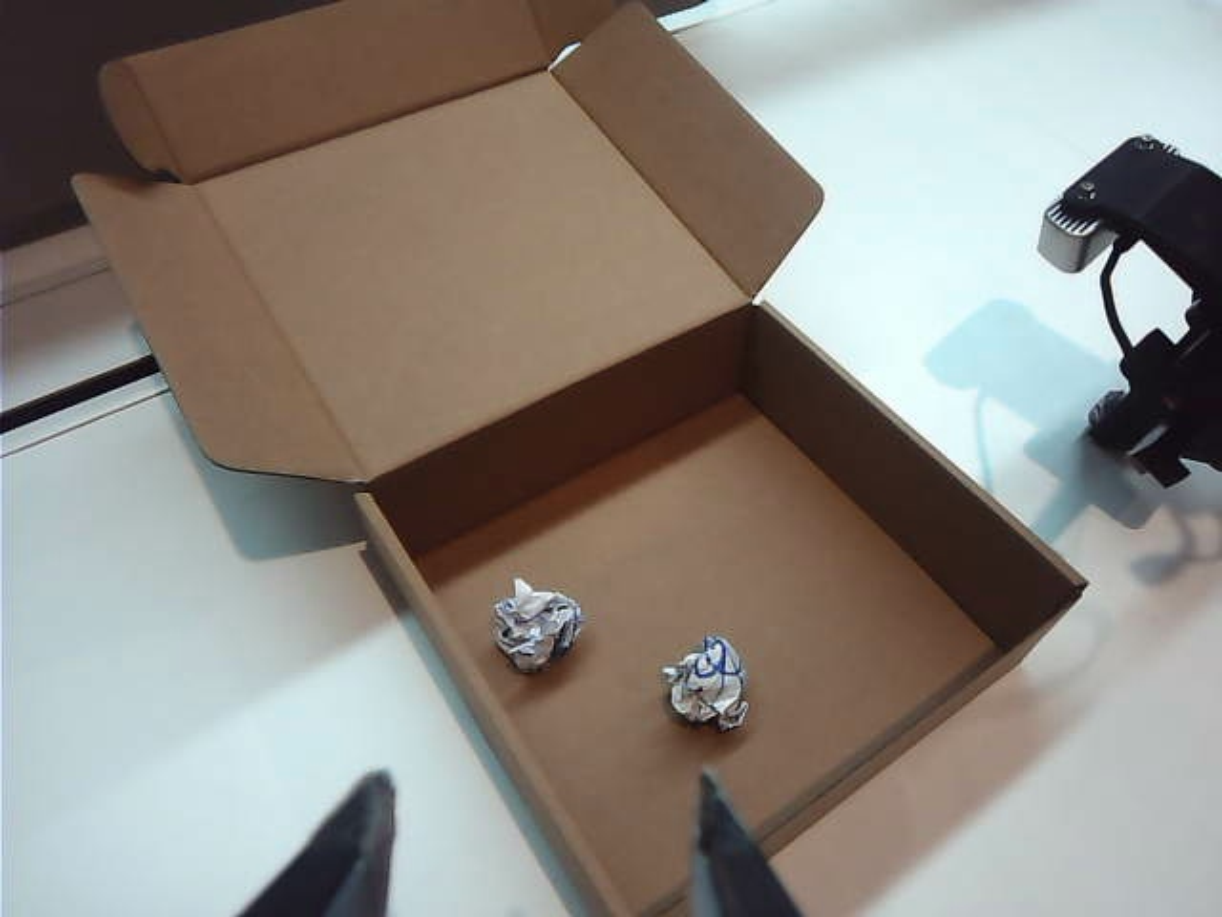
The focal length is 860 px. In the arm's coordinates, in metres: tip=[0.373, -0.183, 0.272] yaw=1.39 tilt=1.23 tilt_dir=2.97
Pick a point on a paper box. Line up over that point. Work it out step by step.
Paper box: pixel (898, 497)
Spot straight below the gripper: below the picture
Gap right in the picture ~ 0.123 m
Gap up in the picture ~ 0.205 m
Picture right, in the arm's axes = (cos(yaw), sin(yaw)) = (cos(1.39), sin(1.39)) = (0.180, 0.984)
Picture up, in the arm's axes = (-sin(yaw), cos(yaw)) = (-0.984, 0.180)
Move = gap right * picture right + gap up * picture up = 0.123 * (0.180, 0.984) + 0.205 * (-0.984, 0.180) = (-0.180, 0.158) m
Goal = tip + move = (0.373, -0.183) + (-0.180, 0.158) = (0.193, -0.025) m
Distance to move = sqrt((-0.180)**2 + 0.158**2) = 0.240 m
Lined up before moving (within 0.02 m)? 0.240 >= 0.02, so no
